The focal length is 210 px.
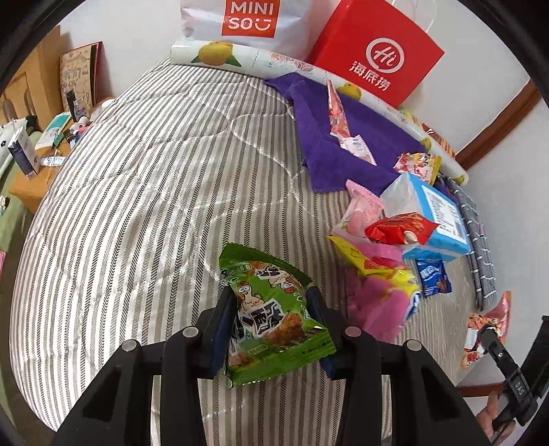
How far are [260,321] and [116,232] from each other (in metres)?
0.123

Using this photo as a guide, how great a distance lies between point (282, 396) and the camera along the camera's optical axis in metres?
0.120

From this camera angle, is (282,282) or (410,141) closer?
(282,282)

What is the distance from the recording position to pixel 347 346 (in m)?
0.069

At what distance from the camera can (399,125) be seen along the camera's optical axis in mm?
346

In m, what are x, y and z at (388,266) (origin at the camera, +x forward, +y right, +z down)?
(0.140, 0.088, 0.021)

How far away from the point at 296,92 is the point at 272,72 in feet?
0.359

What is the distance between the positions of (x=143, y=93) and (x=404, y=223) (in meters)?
0.351

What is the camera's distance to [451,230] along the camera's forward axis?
191 mm

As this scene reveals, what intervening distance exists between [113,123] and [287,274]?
0.811 ft

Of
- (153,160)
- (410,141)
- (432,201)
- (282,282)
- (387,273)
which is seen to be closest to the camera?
(282,282)

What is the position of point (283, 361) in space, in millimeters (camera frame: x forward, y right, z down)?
(72, 5, 48)

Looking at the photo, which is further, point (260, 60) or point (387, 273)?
point (260, 60)

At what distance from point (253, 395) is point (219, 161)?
0.196 m

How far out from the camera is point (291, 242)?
0.570 feet

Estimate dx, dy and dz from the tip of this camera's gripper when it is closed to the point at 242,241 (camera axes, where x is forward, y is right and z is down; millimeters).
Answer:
(28, -21, -33)

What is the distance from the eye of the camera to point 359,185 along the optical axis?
208 mm

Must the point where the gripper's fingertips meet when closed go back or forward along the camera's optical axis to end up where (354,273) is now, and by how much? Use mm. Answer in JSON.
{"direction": "forward", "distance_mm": 20}

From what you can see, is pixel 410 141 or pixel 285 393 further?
pixel 410 141

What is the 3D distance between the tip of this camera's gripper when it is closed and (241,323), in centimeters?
4.2

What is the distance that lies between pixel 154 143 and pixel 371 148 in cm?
32.1

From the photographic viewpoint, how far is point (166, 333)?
113 mm

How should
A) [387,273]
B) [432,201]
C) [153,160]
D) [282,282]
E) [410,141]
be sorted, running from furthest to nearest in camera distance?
[410,141] > [432,201] > [153,160] > [387,273] > [282,282]

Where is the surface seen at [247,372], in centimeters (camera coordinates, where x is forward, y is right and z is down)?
(7.6, -1.0, 5.6)

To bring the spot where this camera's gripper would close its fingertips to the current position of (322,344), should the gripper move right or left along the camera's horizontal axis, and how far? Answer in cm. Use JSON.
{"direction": "right", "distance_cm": 1.9}

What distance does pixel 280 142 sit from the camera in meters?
0.228

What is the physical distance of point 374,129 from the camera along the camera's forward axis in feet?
1.123
